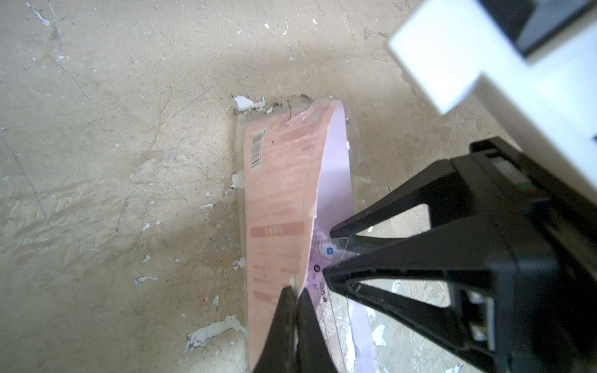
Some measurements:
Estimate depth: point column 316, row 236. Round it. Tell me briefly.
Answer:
Point column 316, row 236 has a depth from the camera of 14 centimetres.
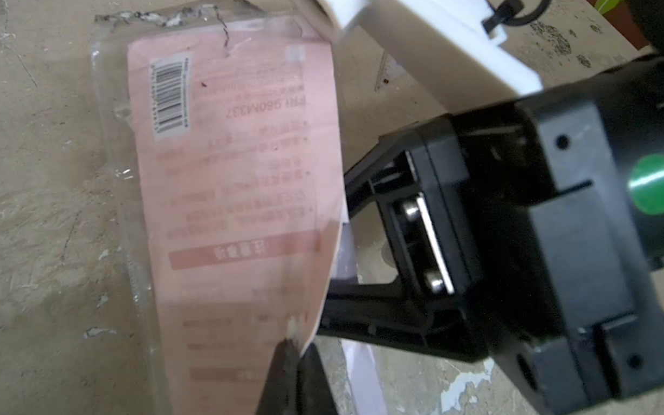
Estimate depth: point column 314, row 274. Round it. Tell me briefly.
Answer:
Point column 314, row 274 has a depth from the camera of 11 centimetres.
